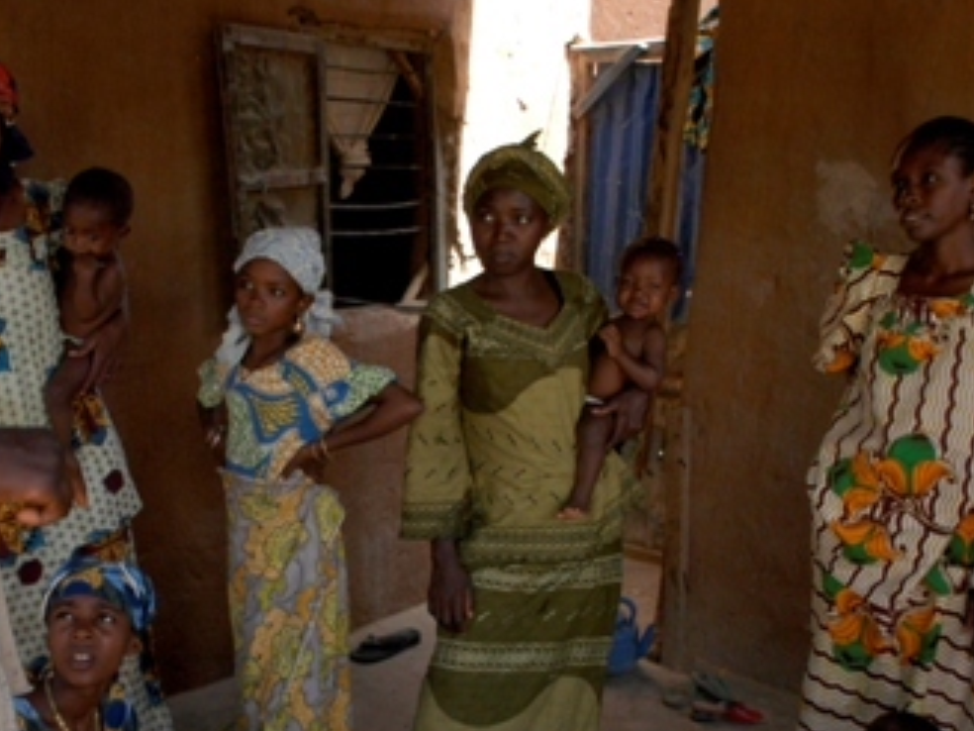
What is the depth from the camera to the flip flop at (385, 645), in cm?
531.6
